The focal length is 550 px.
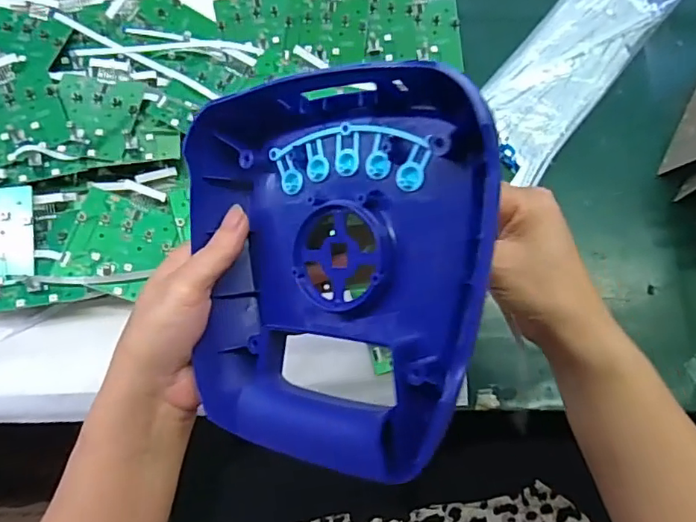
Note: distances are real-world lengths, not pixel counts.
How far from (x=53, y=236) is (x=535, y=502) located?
462 mm

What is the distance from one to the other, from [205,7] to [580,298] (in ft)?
1.402

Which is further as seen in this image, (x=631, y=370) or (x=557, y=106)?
(x=557, y=106)

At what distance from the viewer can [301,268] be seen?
28.7cm

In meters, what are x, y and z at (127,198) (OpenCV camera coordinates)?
(-0.182, -0.051, 0.450)

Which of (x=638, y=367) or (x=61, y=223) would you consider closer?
(x=638, y=367)

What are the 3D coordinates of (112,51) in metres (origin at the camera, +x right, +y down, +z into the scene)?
(-0.212, -0.188, 0.489)

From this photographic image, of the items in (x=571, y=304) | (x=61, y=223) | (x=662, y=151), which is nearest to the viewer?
(x=571, y=304)

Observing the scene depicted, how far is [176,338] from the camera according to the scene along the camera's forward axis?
0.279 m

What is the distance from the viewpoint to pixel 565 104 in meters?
0.493

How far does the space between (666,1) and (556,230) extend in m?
0.363

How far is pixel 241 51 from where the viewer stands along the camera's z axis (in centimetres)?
49.7

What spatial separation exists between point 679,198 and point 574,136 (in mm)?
101

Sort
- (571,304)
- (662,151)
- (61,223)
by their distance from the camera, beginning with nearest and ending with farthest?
1. (571,304)
2. (61,223)
3. (662,151)

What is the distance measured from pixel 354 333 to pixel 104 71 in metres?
0.360

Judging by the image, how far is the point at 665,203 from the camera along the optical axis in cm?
48.1

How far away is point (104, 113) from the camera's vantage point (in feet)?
1.521

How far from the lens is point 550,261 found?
11.39 inches

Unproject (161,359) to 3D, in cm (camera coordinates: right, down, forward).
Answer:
(-9.5, 5.0, 27.7)

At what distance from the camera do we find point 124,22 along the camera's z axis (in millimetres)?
500

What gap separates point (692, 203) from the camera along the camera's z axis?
0.475 meters

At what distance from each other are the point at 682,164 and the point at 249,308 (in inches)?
15.10

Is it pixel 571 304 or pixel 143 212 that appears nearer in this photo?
pixel 571 304
